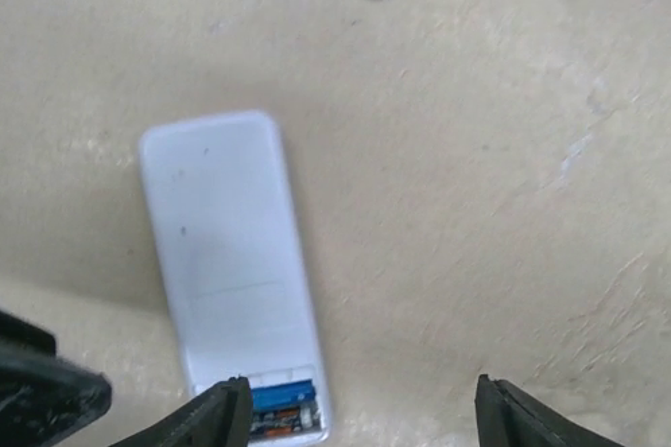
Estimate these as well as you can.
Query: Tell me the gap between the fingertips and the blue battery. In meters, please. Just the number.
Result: 0.090
